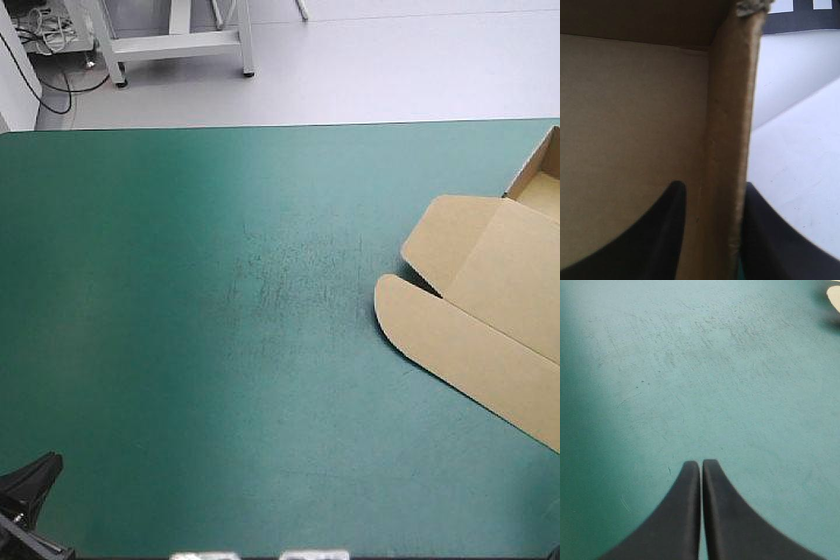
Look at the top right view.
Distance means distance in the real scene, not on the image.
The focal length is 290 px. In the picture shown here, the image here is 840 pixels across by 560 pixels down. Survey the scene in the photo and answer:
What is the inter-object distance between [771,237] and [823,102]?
0.24m

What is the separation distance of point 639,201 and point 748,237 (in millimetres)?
103

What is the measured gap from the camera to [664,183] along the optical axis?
185 mm

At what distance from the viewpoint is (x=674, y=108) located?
181 millimetres

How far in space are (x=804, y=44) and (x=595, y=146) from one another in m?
0.24

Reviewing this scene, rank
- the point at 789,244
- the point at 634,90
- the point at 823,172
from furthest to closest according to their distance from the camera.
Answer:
the point at 823,172
the point at 634,90
the point at 789,244

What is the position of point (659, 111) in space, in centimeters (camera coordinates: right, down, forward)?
(-2.6, -1.8, 18.1)

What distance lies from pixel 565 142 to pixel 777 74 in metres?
0.22

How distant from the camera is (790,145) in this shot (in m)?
0.29

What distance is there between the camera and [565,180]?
181 mm

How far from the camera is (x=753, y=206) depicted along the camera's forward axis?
9.7 centimetres

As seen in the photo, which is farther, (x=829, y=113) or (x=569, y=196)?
(x=829, y=113)

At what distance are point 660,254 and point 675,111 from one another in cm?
12.0

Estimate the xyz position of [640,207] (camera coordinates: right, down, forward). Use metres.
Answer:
(-0.037, 0.043, 0.185)

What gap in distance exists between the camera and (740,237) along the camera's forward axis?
10.3 centimetres

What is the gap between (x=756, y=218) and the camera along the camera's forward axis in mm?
91

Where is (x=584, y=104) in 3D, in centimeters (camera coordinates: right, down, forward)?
(-7.0, -2.2, 17.8)

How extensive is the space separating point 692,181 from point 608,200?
2.09 inches

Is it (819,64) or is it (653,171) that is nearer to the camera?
(653,171)

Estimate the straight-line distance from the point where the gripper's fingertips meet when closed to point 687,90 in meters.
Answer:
0.08

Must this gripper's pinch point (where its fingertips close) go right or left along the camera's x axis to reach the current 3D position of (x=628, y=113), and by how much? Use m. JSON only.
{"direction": "left", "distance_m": 0.050}

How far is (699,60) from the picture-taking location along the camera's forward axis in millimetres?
181

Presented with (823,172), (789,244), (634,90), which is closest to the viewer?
(789,244)

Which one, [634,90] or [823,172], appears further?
[823,172]

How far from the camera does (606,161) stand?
0.18 metres

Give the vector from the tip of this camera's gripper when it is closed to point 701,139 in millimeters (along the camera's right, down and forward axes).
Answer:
(-4, -27, 61)

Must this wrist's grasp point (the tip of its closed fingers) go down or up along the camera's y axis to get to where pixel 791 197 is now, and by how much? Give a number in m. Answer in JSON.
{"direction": "down", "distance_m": 0.030}
